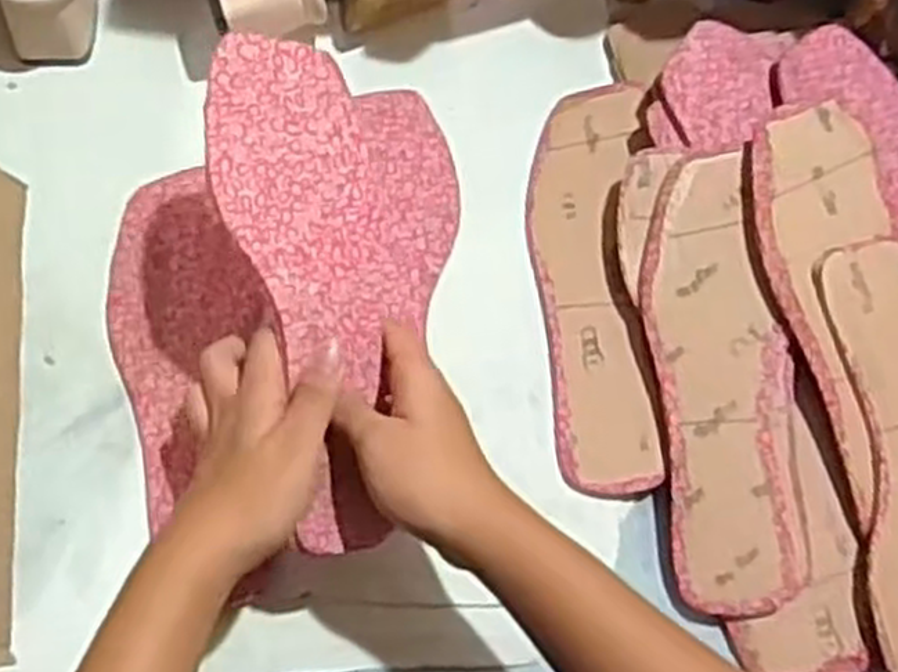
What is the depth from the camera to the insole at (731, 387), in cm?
58.1
